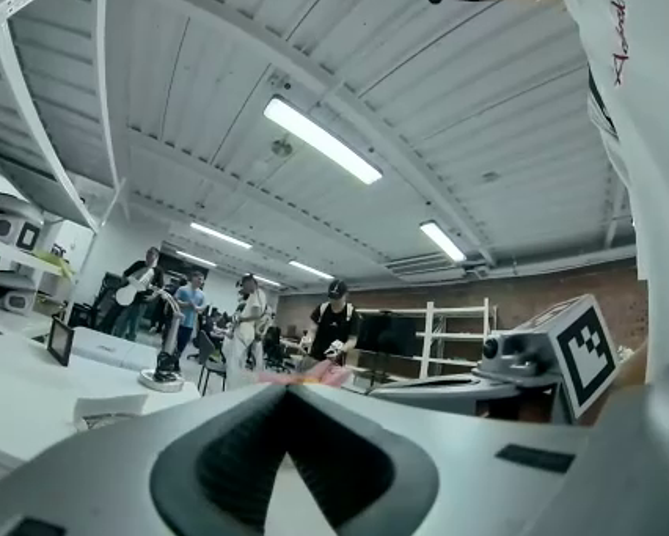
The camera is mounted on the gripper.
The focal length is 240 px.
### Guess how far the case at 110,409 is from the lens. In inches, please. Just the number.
11.5

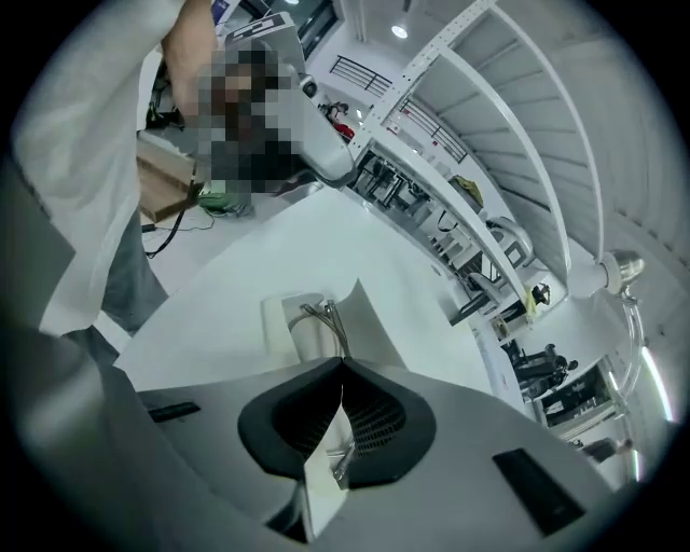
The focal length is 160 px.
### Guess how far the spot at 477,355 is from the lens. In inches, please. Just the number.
13.4

